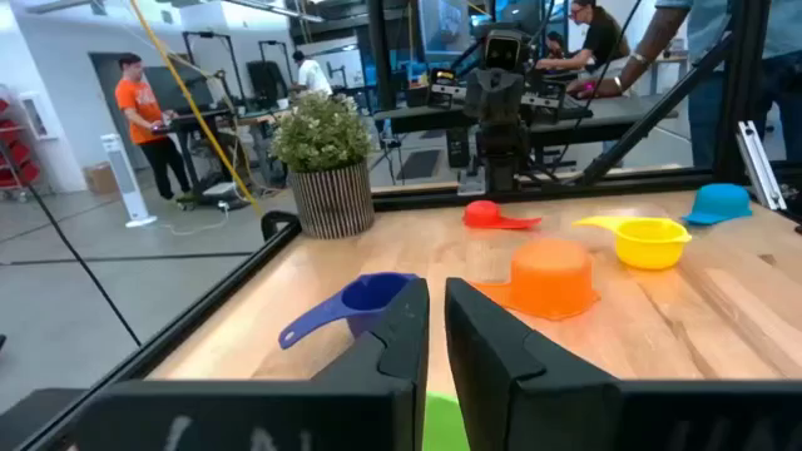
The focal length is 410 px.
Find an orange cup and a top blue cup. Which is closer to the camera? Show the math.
Orange cup: pixel (549, 293), depth ≈ 39.2 cm
Top blue cup: pixel (722, 198), depth ≈ 55.6 cm
Depths: 39.2 < 55.6
Answer: orange cup
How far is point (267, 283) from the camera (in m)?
0.56
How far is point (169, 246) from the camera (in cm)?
335.6
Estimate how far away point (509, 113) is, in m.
0.54
